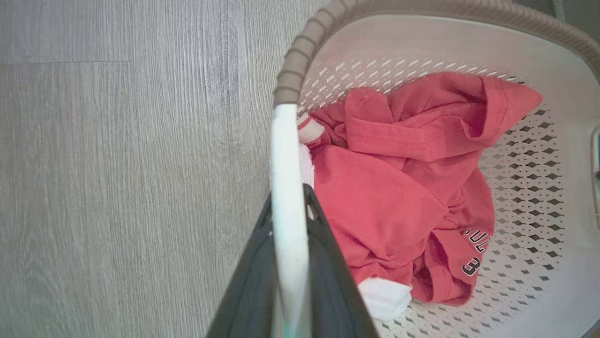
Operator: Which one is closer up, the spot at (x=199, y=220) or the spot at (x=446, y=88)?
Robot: The spot at (x=446, y=88)
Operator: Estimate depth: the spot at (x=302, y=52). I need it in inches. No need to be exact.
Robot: 4 in
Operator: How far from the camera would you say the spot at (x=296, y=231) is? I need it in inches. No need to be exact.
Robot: 3 in
